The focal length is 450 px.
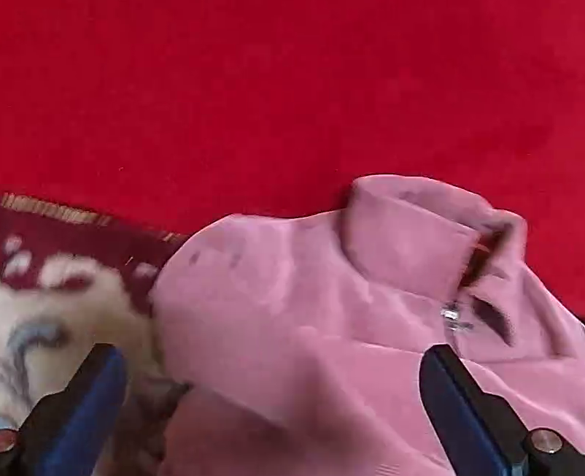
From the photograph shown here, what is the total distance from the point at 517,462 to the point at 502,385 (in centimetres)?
22.3

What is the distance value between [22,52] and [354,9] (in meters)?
0.30

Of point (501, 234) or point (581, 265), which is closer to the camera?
point (501, 234)

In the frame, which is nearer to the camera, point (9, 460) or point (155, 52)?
point (9, 460)

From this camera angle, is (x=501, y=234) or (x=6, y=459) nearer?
(x=6, y=459)

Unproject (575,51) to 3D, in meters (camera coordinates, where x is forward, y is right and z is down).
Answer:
(0.399, 0.323, -0.207)

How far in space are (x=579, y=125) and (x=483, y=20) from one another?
0.537 feet

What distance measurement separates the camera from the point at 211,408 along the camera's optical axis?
224 millimetres

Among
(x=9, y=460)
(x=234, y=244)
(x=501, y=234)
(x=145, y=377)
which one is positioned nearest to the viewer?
(x=9, y=460)

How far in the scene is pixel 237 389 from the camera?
0.22 m

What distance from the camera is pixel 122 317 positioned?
0.891ft

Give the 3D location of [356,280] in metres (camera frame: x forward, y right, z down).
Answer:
(0.351, 0.051, 0.034)

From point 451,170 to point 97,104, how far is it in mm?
323

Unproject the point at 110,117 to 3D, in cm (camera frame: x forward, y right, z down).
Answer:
(33.8, -14.9, -10.0)

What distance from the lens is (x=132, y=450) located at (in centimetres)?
21.5

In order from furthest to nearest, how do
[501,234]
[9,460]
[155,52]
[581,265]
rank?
[581,265]
[501,234]
[155,52]
[9,460]

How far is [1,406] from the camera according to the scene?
0.20 metres

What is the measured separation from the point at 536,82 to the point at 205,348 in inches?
16.35

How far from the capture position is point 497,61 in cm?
39.4

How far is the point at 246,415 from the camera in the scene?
0.22 metres

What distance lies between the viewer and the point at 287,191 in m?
0.38

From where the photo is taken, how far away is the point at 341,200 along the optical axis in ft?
1.27

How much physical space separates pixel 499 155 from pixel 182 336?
1.138 feet
